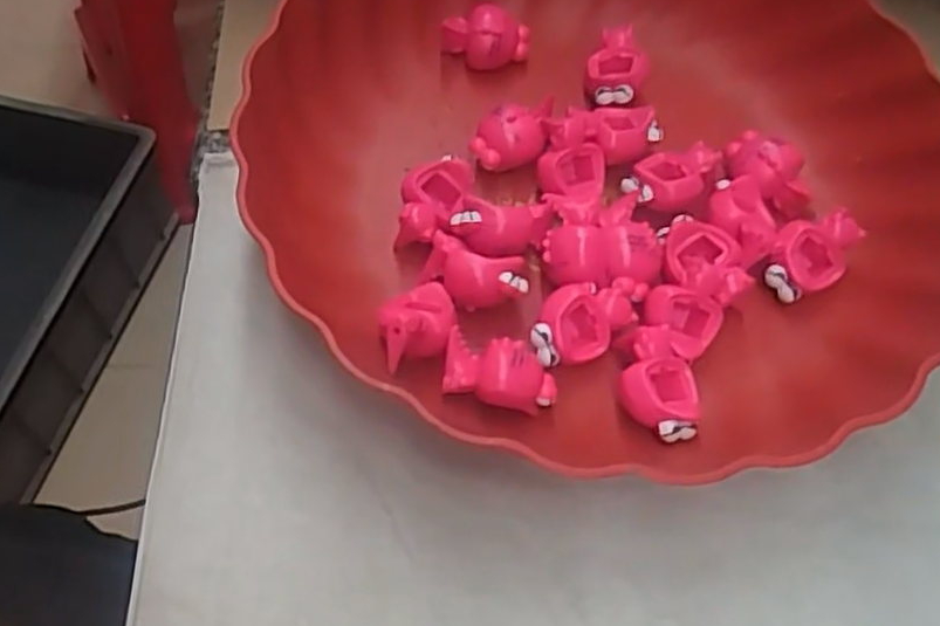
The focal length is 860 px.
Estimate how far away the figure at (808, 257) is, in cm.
30.1
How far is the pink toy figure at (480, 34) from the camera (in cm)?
35.8
